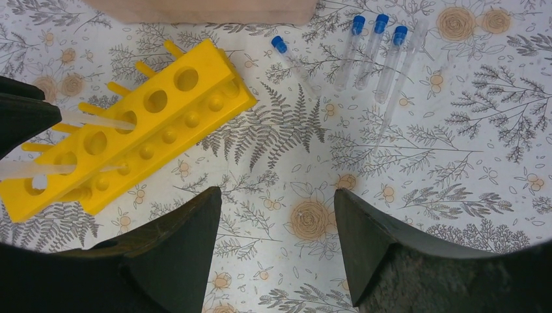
(1) Can you confirm the jaws are lined up with the blue cap at 278,44 to within 0.05 m? Return a boolean.
Solution: True
(2) How far does the arm still need to advance before the fingertips are even with the blue cap at 278,44? Report lengths in metres.
Solution: 0.217 m.
